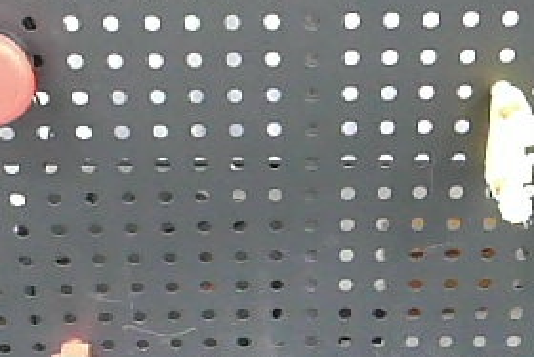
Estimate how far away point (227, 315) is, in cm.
43.4
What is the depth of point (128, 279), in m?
0.422
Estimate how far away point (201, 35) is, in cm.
37.3
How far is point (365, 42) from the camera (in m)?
0.378
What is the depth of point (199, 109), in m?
0.388
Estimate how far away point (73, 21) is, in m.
0.368
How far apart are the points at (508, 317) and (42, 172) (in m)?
0.219
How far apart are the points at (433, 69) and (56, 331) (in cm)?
21.1
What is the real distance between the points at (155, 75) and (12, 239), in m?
0.102
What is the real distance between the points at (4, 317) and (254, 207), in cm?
12.8
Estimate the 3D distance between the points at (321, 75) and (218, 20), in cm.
4.8
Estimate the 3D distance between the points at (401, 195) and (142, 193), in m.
0.112
